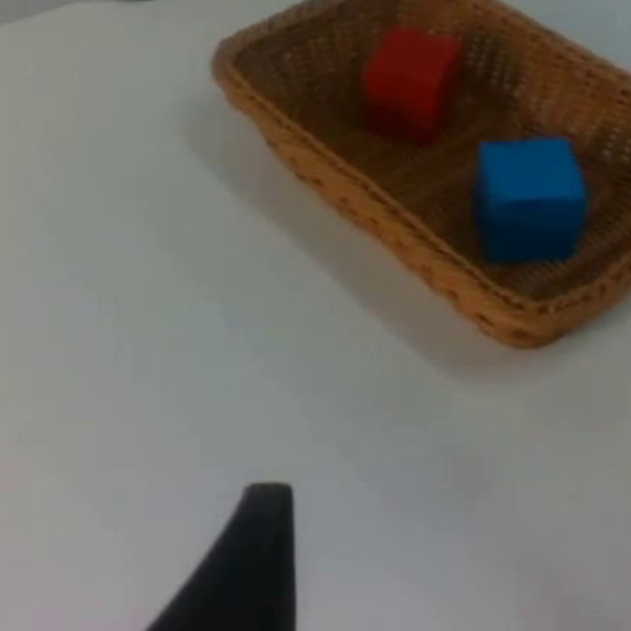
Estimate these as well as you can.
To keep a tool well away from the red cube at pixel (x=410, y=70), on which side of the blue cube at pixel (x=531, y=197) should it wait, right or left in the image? right
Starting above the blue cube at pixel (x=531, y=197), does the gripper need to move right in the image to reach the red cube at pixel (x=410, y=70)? no
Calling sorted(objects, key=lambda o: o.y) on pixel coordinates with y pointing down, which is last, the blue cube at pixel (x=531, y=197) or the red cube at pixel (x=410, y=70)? the blue cube
